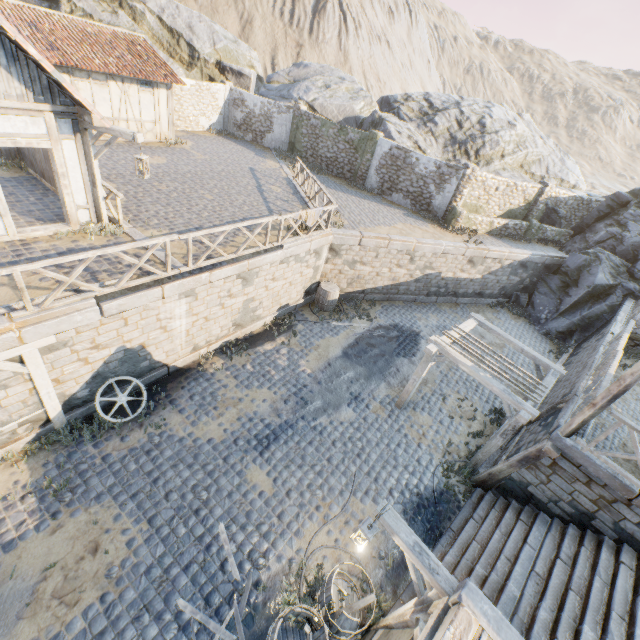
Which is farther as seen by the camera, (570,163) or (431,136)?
(570,163)

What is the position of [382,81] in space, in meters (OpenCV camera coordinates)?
(9.19, -35.08, 47.06)

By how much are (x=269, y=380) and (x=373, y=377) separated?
3943 mm

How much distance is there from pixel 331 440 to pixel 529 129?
3253cm

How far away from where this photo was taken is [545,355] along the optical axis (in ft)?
53.3

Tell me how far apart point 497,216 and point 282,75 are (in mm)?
20811

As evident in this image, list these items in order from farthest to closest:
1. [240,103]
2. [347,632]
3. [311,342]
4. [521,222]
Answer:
[240,103]
[521,222]
[311,342]
[347,632]

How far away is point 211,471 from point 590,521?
29.6 feet

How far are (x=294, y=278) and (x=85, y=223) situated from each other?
22.9ft

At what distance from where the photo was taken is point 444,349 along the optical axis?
9227mm

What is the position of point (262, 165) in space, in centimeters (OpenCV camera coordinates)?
(-353, -950, 1967)

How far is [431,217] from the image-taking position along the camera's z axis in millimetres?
18641

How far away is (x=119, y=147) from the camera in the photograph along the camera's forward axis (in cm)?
1603

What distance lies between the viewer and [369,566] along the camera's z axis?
7.26 m

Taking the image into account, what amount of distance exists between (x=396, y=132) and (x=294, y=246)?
15.0 metres

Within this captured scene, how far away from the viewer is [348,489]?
8.53 metres

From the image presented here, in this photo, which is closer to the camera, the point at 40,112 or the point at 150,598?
the point at 150,598

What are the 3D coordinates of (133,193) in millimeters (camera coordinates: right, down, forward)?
(-7076, -4799, 12141)

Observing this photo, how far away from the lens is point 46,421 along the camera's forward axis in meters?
7.70

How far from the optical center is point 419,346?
14.3 m

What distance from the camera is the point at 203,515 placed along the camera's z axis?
729 cm

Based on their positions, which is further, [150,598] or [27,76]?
[27,76]

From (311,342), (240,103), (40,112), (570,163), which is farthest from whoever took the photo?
(570,163)
